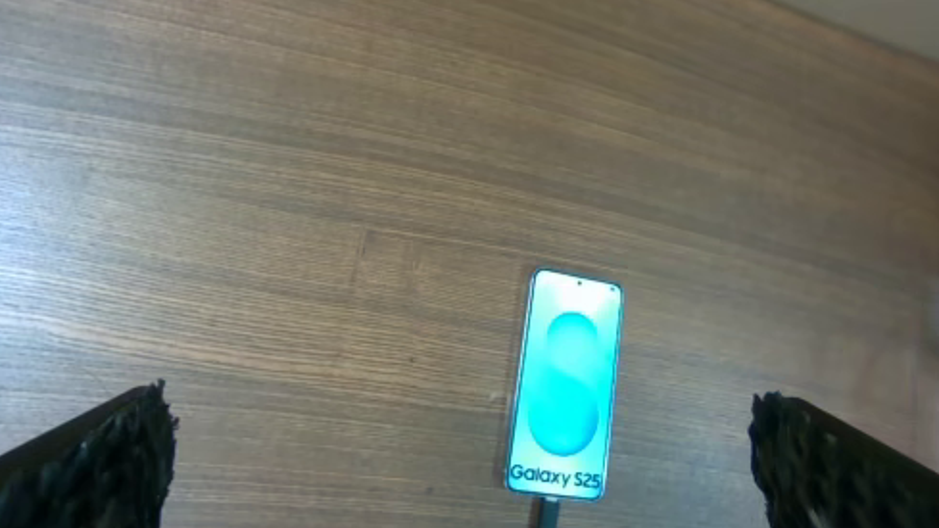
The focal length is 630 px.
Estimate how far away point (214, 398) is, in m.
0.360
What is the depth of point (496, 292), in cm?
42.6
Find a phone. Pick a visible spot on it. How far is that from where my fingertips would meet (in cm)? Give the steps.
Where the fingertips would meet: pixel (469, 425), depth ≈ 9.5 cm
Phone: pixel (575, 308), depth ≈ 43.3 cm
Ahead = object depth − fingertip depth = 43.3 − 9.5 = 33.8 cm
Right of the fingertips ≈ 7.0 cm
Down from the fingertips ≈ 3.7 cm
Total distance = √(ahead² + right² + down²) = √(33.8² + 7.0² + 3.7²) = 34.7 cm
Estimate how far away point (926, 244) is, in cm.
56.2
